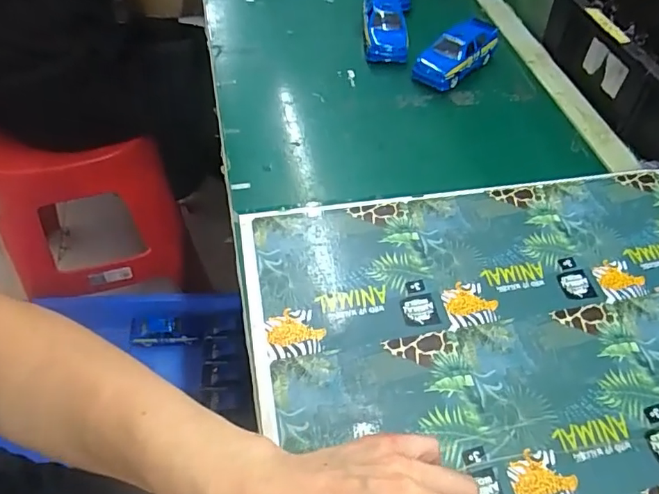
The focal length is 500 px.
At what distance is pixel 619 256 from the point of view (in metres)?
0.450

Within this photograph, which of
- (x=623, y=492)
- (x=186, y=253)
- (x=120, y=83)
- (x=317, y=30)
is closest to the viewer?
(x=623, y=492)

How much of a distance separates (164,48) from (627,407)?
0.890m

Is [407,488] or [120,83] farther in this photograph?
[120,83]

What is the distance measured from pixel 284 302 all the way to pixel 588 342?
249 millimetres

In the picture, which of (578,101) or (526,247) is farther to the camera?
(578,101)

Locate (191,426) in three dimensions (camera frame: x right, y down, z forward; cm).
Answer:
(-7.6, 10.0, 29.0)

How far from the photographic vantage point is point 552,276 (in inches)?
17.10

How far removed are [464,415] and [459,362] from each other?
0.041m

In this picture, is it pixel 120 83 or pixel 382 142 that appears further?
pixel 120 83

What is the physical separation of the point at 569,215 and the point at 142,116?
0.770m

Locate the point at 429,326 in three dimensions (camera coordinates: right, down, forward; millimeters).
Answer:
(81, 64, 400)

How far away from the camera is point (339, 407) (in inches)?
14.10

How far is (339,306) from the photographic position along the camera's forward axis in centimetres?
41.0

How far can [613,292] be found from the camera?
423 millimetres

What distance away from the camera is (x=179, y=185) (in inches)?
47.83

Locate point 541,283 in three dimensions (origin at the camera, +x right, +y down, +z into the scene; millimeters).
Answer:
(186, 32, 429)

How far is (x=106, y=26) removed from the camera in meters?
0.852

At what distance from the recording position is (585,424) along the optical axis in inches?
13.82

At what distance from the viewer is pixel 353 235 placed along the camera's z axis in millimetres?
457

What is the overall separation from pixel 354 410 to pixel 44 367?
0.648ft

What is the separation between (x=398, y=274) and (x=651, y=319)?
0.718 ft

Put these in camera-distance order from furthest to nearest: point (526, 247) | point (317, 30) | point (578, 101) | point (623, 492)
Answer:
1. point (317, 30)
2. point (578, 101)
3. point (526, 247)
4. point (623, 492)
